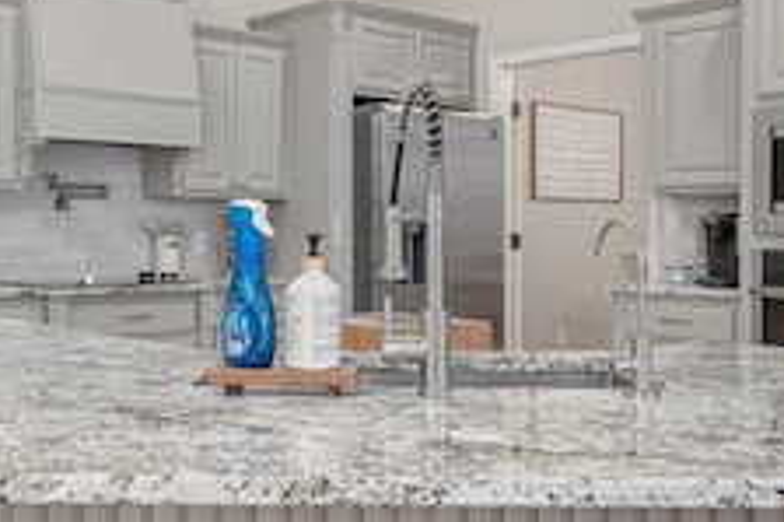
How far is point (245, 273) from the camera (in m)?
1.511
